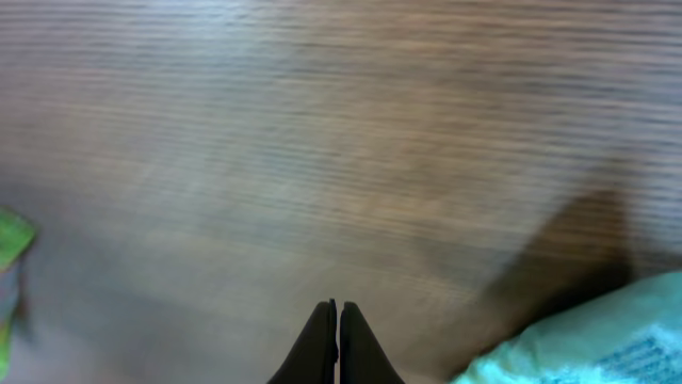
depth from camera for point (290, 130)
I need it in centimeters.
10.9 centimeters

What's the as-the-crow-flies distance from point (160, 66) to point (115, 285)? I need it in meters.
0.133 meters

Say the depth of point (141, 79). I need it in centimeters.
11.2 centimeters

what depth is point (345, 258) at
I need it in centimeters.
13.2 centimeters

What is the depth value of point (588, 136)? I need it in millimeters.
89 millimeters

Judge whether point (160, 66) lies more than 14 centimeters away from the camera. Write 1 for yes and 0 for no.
0

